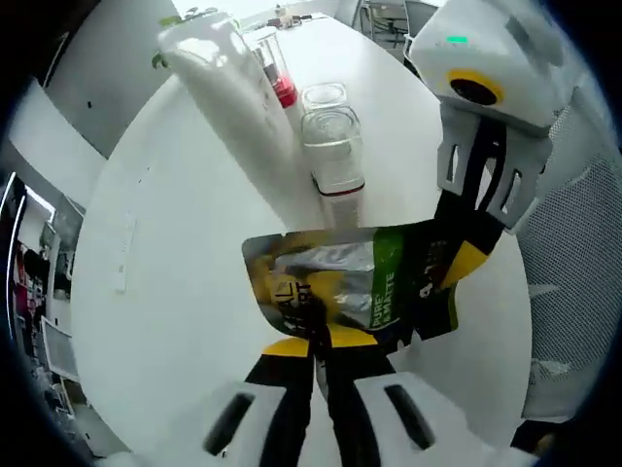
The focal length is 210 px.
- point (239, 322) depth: 6.9 inches
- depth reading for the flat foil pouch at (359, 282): 4.0 inches
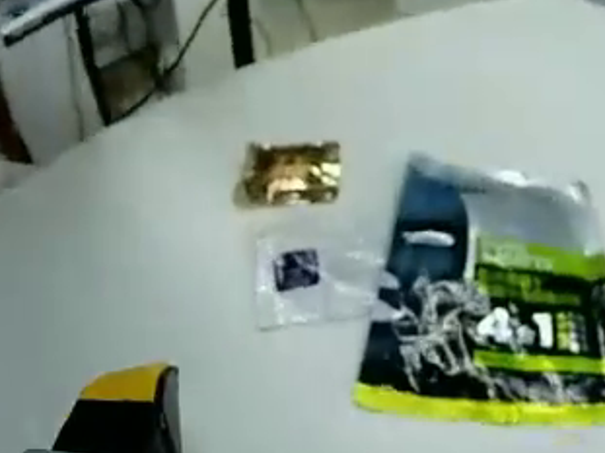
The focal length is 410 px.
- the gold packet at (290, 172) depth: 10.1 inches
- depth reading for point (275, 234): 8.7 inches
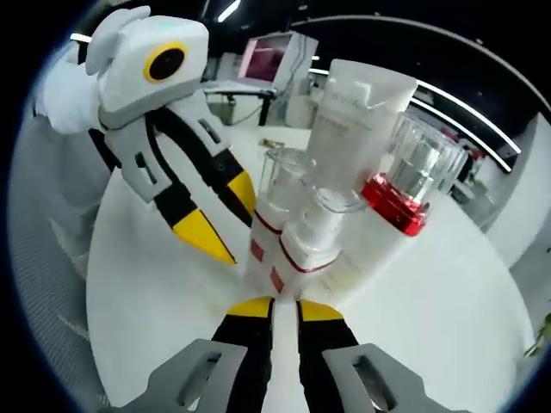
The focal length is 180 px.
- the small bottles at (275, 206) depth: 3.8 inches
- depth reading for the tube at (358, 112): 3.2 inches
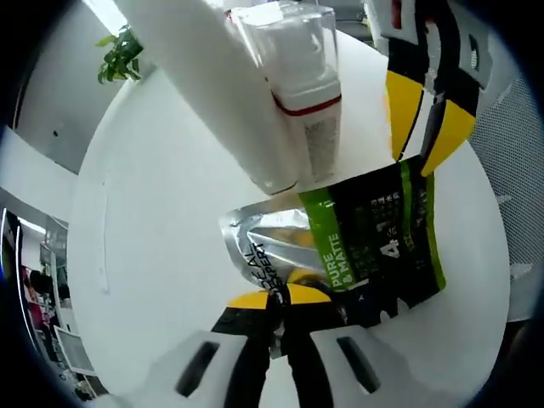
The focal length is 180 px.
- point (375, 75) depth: 6.4 inches
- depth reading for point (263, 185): 4.0 inches
